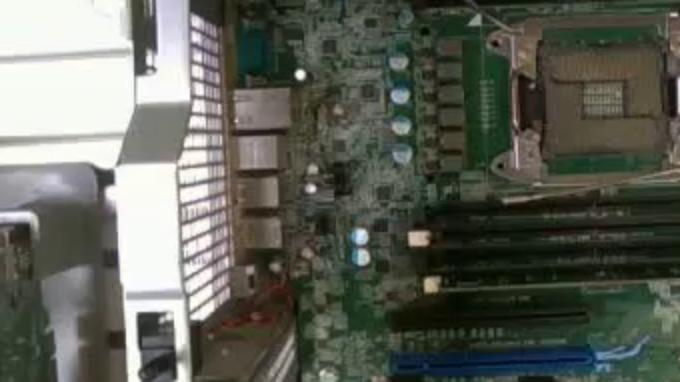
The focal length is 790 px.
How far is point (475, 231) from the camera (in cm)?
35.3
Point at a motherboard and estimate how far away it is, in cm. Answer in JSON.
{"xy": [585, 143], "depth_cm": 35.4}
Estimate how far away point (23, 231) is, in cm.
33.3
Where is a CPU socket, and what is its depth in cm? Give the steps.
Position in the image: (607, 87)
Opposite edges: (598, 16), (603, 180)
Span in the image = sqrt((603 - 598)^2 + (180 - 16)^2) = 164 px
Real span: about 7.4 cm
Depth = focal length * real span / span in the image = 790 * 7.4 / 164 = 35.6 cm
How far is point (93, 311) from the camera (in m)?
0.378
